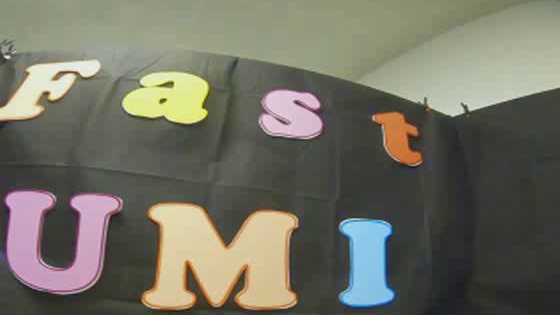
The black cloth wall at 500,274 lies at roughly 550 mm from the camera.
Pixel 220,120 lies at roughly 793 mm from the camera.
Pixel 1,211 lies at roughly 531 mm from the camera.
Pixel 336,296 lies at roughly 633 mm from the camera.
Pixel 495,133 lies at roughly 704 mm from the camera.
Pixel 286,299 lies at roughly 618 mm from the camera.
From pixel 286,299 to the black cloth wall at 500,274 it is 514 mm.
